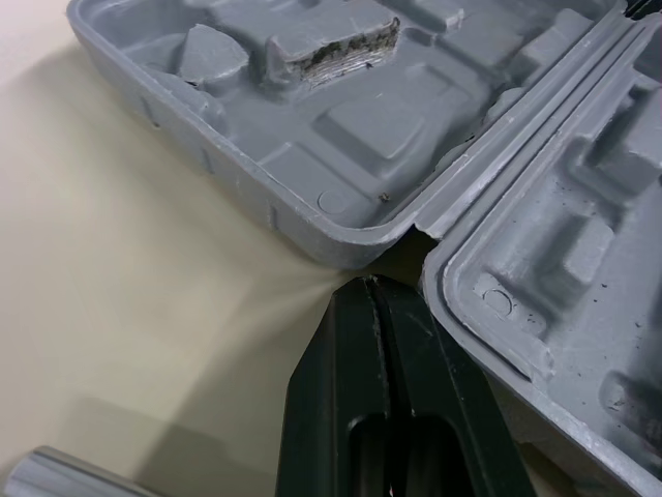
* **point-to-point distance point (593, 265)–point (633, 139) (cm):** 5.2
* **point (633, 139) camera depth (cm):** 12.6
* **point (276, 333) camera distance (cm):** 9.4
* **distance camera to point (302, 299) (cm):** 9.9
